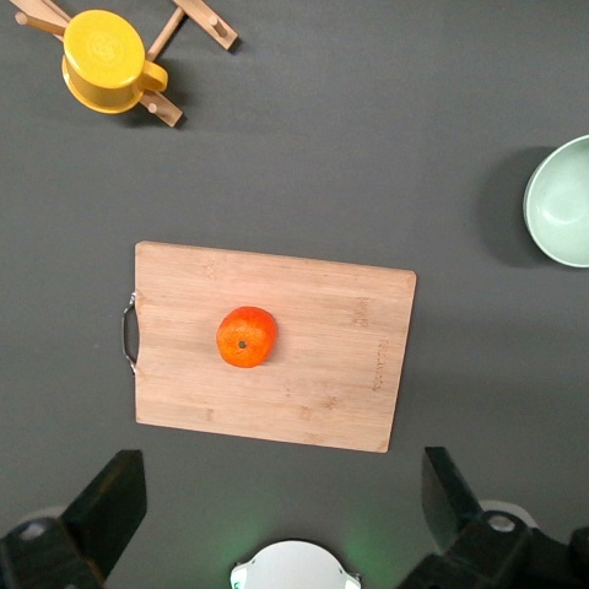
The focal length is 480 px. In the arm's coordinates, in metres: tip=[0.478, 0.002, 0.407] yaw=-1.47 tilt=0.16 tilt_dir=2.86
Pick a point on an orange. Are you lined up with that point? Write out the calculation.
Orange: pixel (247, 331)
Going straight down, the gripper lands at: (327, 271)
Gap right in the image ≈ -0.086 m
Gap up in the image ≈ -0.057 m
Image right, in the arm's axes = (cos(yaw), sin(yaw)) = (cos(-1.47), sin(-1.47)) = (0.101, -0.995)
Image up, in the arm's axes = (-sin(yaw), cos(yaw)) = (0.995, 0.101)
Move = gap right × image right + gap up × image up = -0.086 × (0.101, -0.995) + (-0.057) × (0.995, 0.101) = (-0.065, 0.080) m
Target = tip + move = (0.478, 0.002) + (-0.065, 0.080) = (0.413, 0.082) m
Distance to move = √((-0.065)² + 0.080²) = 0.103 m
Lined up (within 0.02 m)? 0.103 ≥ 0.02, so no
